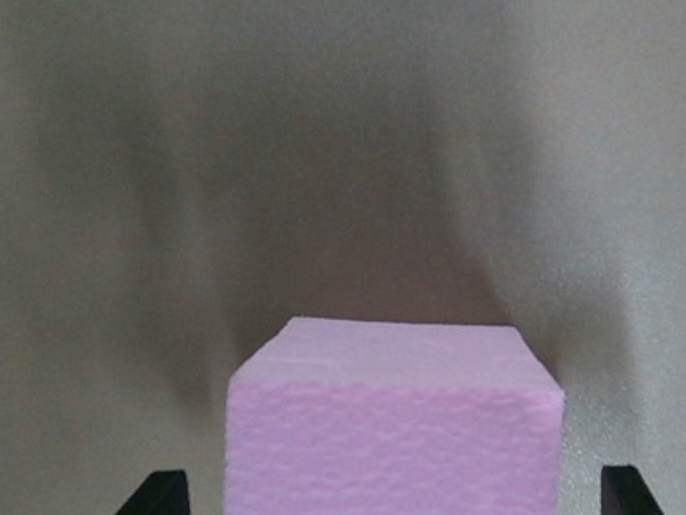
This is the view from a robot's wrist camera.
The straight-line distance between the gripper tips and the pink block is 4 cm.
